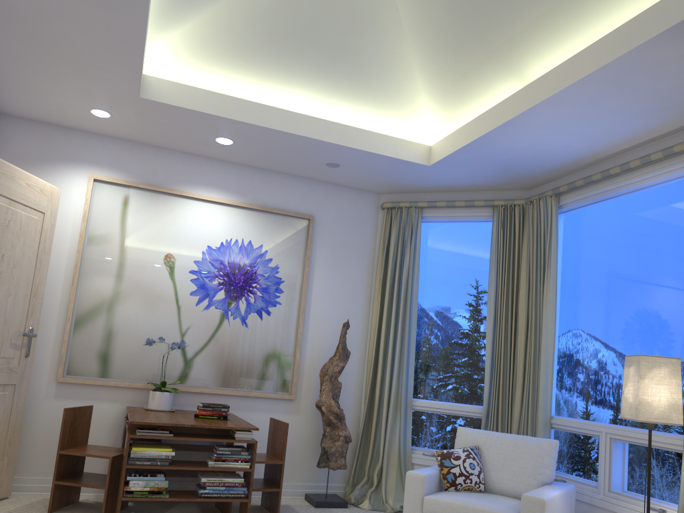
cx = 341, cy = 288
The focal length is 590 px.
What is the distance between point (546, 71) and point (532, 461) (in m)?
2.22

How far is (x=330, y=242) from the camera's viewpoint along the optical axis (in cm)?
482

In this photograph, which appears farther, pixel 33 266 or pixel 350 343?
pixel 350 343

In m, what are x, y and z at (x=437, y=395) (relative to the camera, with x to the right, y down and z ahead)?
(0.75, 0.84, 4.65)

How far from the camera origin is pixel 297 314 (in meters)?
4.65

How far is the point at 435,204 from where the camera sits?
4.74m

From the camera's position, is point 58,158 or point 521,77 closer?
point 521,77

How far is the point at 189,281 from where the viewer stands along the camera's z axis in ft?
14.4

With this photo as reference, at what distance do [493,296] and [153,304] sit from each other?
8.27 feet

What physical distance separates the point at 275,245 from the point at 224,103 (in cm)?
124

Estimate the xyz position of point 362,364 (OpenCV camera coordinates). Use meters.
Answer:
(0.17, 0.62, 4.82)

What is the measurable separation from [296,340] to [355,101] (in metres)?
1.84

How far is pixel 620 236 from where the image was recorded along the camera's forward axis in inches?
148

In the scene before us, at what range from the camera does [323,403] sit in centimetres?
443

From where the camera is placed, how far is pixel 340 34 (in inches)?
144

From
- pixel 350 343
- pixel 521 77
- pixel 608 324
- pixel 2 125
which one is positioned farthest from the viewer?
pixel 350 343

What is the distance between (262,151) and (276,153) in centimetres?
10

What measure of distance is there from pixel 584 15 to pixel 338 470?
351 cm

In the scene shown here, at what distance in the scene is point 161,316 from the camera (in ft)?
14.1

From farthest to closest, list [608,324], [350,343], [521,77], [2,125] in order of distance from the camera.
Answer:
[350,343] → [2,125] → [608,324] → [521,77]

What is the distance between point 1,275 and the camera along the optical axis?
3514 mm

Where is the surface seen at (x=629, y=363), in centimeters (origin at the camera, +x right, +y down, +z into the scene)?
(144, 38, 296)
